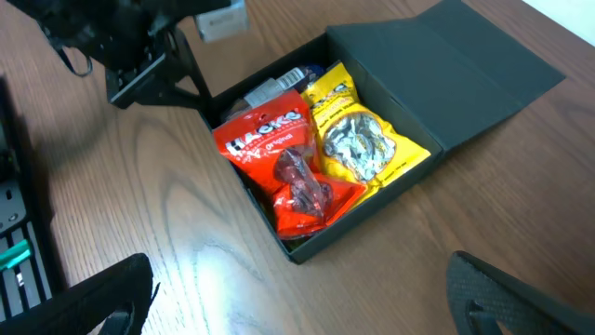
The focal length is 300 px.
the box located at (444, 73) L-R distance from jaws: right: 18.5 cm
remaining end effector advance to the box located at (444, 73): 31.8 cm
